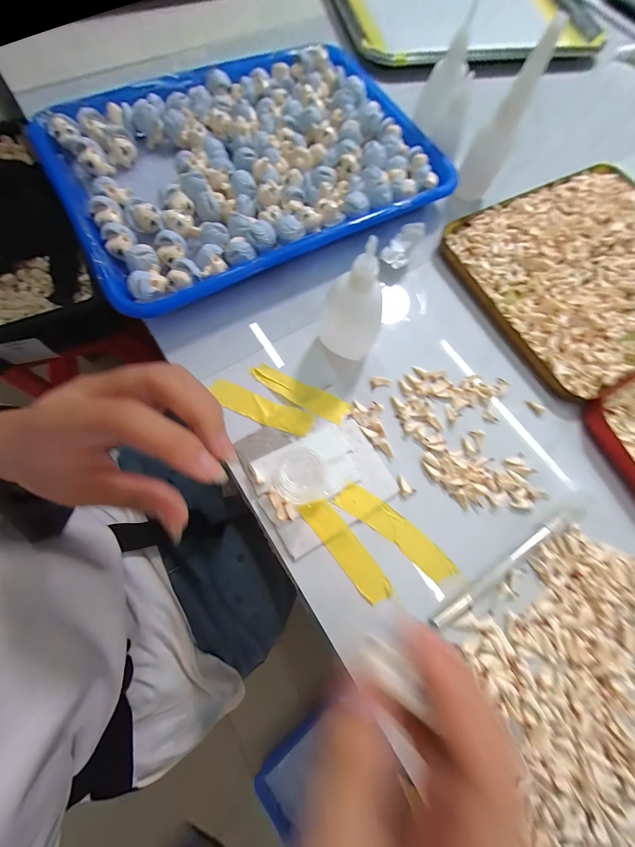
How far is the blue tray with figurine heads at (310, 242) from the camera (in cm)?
26.7
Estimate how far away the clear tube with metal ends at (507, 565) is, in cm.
18.9
